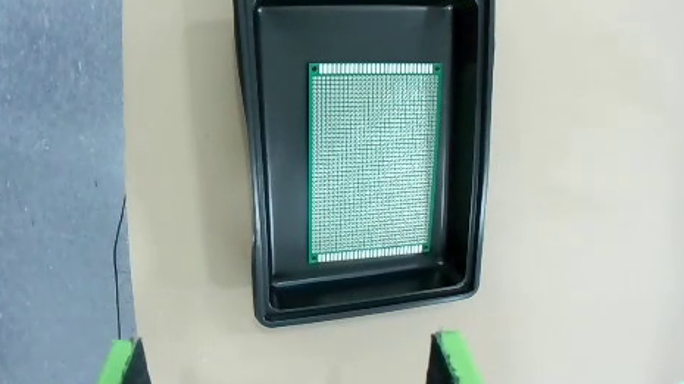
Measured end to end, the green BCB at pixel (x=372, y=161) is approximately 119 mm.
